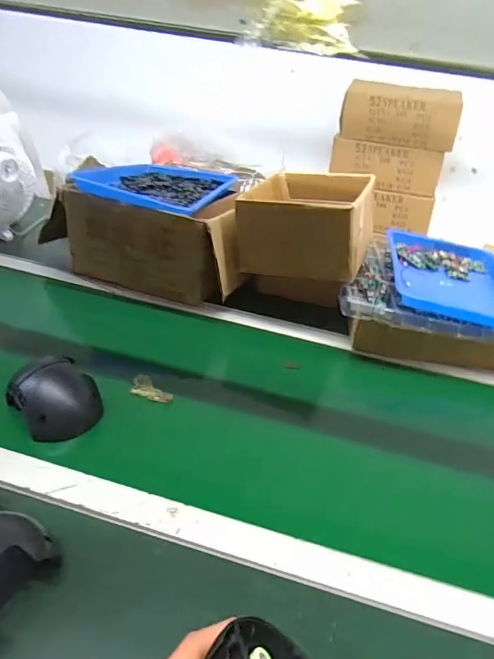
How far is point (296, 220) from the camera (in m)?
0.90
